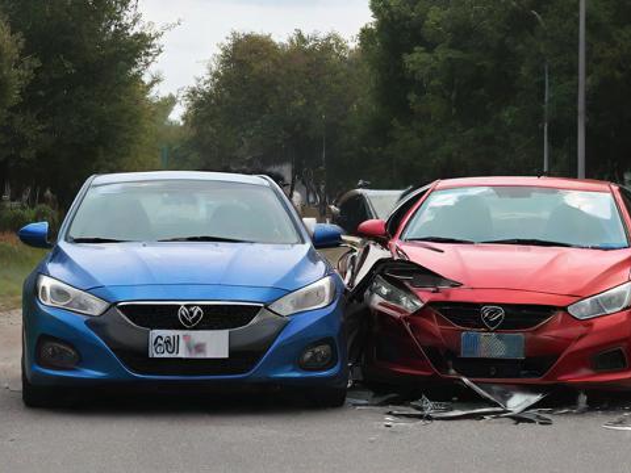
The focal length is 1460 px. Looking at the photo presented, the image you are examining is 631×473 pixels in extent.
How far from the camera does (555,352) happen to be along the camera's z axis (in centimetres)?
841

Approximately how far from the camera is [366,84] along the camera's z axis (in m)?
79.9

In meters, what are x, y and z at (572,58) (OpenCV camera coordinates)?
(8.42, -5.83, 47.52)

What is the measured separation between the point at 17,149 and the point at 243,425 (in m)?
29.6

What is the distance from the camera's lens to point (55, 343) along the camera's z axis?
8245 millimetres

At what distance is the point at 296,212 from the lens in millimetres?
9974

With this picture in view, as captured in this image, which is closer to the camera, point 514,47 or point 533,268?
point 533,268

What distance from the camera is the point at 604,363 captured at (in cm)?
850

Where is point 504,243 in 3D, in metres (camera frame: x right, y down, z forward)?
(1.24, 0.05, 9.55)

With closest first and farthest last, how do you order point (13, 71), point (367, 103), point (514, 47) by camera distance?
point (13, 71), point (514, 47), point (367, 103)

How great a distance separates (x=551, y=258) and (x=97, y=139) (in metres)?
31.7

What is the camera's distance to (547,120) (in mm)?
49528

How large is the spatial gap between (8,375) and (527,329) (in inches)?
158

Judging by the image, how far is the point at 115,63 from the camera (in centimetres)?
3869

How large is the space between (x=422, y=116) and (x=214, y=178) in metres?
59.5

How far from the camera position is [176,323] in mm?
8089

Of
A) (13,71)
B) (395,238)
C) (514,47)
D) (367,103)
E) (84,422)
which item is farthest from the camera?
(367,103)

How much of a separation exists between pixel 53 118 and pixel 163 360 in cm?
3043

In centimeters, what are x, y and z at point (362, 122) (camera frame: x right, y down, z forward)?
(245, -596, 7628)

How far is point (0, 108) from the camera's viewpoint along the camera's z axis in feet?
99.2

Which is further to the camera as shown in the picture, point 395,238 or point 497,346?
point 395,238

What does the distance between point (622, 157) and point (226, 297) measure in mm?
44012
